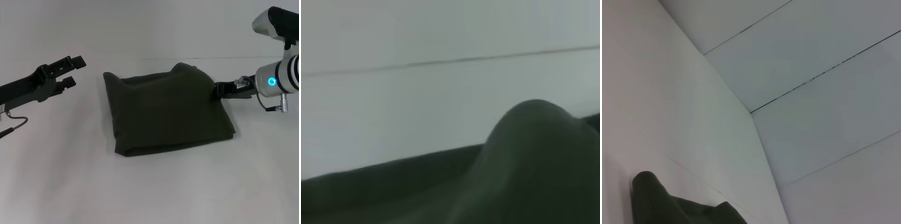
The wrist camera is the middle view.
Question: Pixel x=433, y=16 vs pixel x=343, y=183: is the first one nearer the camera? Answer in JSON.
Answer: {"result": false}

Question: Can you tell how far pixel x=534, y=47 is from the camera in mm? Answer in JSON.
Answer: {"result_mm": 344}

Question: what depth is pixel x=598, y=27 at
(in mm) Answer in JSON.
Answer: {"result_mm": 333}

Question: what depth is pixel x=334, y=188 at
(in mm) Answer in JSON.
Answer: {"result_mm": 343}

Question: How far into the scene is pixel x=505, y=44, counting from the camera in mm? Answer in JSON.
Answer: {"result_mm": 354}

